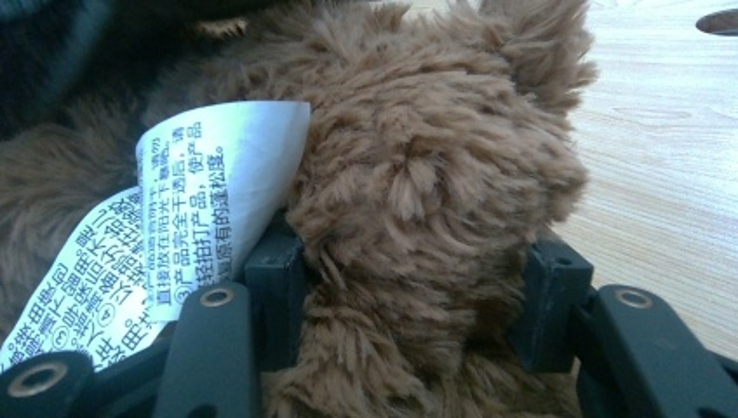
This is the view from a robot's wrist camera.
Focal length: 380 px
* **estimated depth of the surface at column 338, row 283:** 9 centimeters
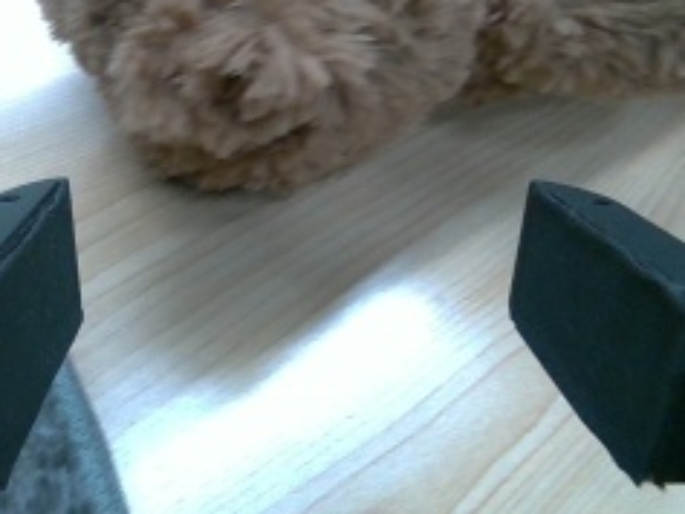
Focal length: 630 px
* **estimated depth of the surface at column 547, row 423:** 19 centimeters
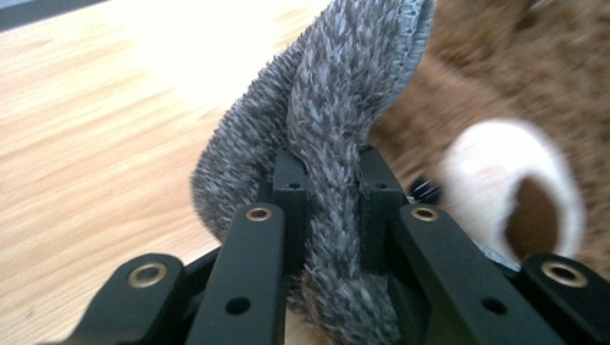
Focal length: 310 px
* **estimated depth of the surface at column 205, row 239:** 20 centimeters
